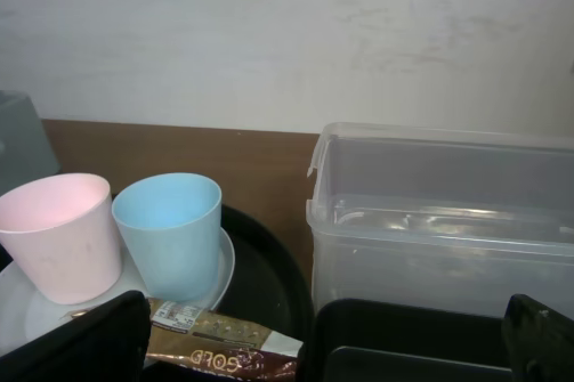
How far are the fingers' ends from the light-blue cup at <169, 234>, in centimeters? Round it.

19 cm.

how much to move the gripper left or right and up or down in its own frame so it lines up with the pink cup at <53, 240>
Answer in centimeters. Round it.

It's 18 cm to the left and 7 cm down.

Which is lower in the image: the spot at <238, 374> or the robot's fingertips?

The spot at <238, 374> is lower in the image.

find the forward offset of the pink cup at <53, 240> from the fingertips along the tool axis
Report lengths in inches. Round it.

The pink cup at <53, 240> is 5 in ahead.

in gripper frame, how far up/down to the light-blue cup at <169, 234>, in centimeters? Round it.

Go 7 cm down.

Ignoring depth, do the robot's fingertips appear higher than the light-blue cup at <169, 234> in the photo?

No.

